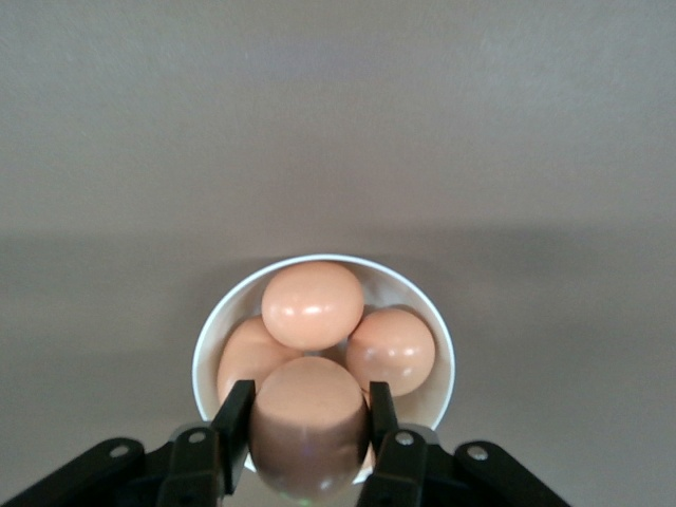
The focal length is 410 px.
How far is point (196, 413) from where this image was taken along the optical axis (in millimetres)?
232

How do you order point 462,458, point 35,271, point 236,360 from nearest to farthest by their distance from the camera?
point 462,458 → point 236,360 → point 35,271

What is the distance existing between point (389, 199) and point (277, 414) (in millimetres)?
119

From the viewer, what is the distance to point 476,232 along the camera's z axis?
215 mm

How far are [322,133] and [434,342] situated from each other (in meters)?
0.116

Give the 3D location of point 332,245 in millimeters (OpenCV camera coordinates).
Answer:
(-4, -5, 211)

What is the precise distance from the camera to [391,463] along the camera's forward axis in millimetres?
104

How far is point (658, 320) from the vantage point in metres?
0.234

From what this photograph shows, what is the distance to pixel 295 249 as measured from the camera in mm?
211

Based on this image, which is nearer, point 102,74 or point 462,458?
point 462,458

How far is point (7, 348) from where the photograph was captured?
0.215 m

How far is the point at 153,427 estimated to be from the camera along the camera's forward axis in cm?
23.2

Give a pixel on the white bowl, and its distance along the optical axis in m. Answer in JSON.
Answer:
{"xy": [438, 343], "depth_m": 0.200}

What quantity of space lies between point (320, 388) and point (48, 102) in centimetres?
17.9

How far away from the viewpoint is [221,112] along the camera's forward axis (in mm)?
193

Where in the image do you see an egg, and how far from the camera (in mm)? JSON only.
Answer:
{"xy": [310, 423], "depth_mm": 129}

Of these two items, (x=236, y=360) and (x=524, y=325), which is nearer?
(x=236, y=360)

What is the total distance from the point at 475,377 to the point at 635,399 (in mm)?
103

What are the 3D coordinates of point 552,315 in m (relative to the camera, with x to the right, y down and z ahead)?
(0.120, 0.034, 0.229)
